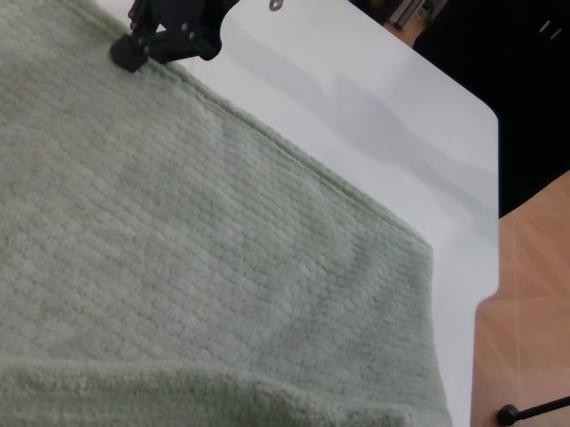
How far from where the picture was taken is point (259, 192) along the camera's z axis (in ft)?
1.246

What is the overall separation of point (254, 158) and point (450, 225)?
218 millimetres

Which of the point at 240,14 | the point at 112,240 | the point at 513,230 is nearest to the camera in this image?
the point at 112,240

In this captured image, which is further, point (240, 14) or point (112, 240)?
point (240, 14)

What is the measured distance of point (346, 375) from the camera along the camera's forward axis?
0.312 m

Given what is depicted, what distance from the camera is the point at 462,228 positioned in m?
0.523

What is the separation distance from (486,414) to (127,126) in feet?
5.112

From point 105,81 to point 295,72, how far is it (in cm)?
22.6

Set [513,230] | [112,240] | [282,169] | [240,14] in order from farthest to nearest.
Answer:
1. [513,230]
2. [240,14]
3. [282,169]
4. [112,240]

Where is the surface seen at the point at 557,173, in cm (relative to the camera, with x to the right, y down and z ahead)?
(75.6, -11.6, 149.2)

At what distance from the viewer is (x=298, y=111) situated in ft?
1.652

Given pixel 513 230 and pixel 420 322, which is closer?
pixel 420 322

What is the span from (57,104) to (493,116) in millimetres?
625

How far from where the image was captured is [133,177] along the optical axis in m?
0.332

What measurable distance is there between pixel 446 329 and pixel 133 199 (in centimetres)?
24.9

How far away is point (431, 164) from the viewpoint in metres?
0.577

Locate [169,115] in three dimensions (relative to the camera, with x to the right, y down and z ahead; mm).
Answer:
(-78, -72, 387)

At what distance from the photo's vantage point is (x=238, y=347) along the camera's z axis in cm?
29.1

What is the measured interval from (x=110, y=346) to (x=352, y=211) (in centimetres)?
22.2

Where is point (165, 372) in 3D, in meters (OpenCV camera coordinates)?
(-0.054, 0.074, 0.259)

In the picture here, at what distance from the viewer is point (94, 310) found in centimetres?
26.6

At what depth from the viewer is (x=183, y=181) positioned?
0.351 metres

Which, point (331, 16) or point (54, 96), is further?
point (331, 16)
